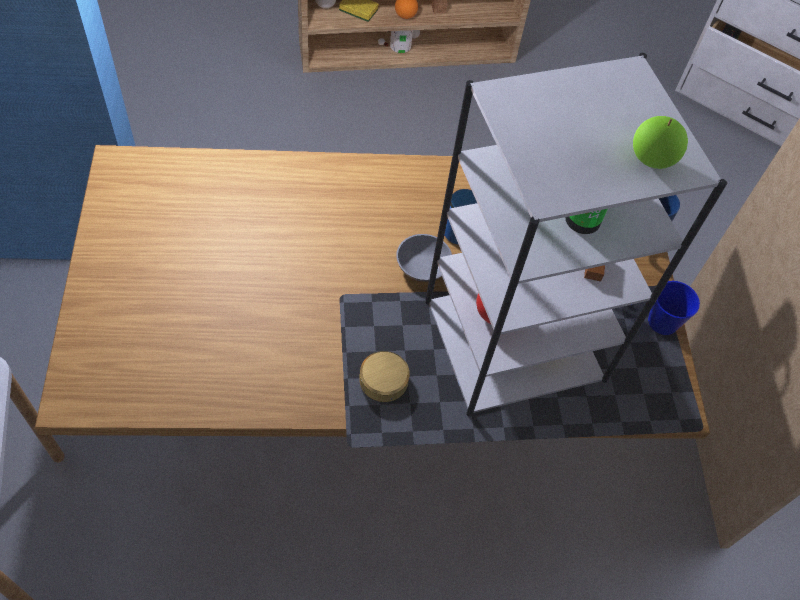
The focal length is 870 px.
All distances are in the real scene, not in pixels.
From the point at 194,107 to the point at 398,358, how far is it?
5.037 feet

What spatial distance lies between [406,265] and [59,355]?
2.083 feet

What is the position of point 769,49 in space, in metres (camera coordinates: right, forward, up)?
(1.170, 2.744, 0.793)

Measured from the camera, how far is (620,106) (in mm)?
1144

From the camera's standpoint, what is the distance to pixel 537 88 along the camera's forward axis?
3.773ft

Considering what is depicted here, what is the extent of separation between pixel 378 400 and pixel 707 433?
1.886 ft

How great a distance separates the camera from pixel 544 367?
1538 mm

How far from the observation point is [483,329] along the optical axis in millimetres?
1413

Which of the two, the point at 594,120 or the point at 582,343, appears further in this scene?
the point at 582,343

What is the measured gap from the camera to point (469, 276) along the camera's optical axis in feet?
4.815

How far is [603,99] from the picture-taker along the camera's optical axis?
114.8 cm

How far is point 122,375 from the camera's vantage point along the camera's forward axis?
1.475 m

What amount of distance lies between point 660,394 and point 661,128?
63.3 cm

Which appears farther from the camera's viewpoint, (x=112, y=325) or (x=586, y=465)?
(x=586, y=465)

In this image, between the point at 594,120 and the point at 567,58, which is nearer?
the point at 594,120

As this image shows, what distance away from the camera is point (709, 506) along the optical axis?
83.59 inches

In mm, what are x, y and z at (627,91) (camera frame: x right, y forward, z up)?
(304, 1160, 279)

